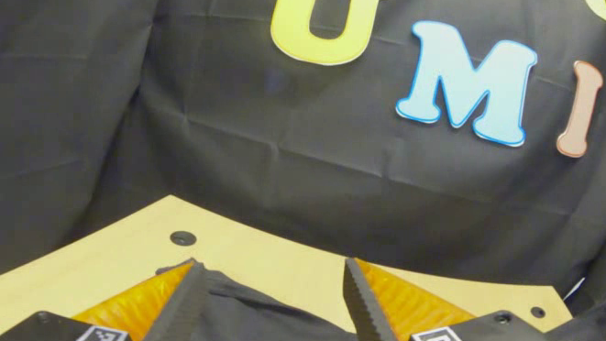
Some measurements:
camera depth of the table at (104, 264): 43.6 centimeters
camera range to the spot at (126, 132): 114.2 centimeters
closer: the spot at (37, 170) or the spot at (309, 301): The spot at (309, 301)
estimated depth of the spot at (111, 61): 89.6 centimeters
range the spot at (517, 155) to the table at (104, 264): 100.0 centimeters
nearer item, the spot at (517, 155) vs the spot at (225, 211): The spot at (517, 155)
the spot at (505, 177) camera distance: 65.4 centimeters
